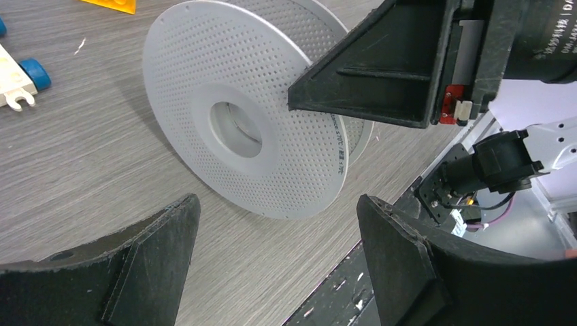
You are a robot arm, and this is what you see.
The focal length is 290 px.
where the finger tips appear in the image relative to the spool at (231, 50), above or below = below
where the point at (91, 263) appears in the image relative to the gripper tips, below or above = below
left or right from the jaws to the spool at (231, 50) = left
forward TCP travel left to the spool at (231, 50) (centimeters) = 9.2
